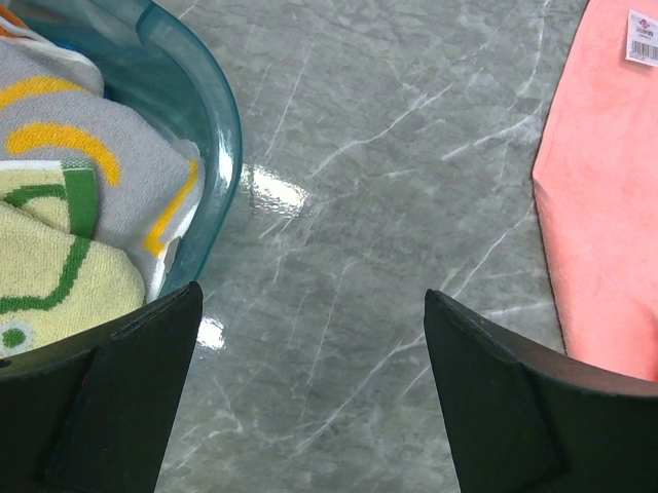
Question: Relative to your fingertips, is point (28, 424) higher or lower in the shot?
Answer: In the shot, point (28, 424) appears lower than the fingertips.

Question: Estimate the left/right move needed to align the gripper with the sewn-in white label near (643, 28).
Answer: For the sewn-in white label near (643, 28): 10.2 in right.

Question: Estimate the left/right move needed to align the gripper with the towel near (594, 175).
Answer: For the towel near (594, 175): 8.7 in right.

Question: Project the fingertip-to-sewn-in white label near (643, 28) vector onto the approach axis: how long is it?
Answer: 10.6 in in the pointing direction.

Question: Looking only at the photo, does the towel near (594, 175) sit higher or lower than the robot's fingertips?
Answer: In the photo, the towel near (594, 175) appears higher than the robot's fingertips.

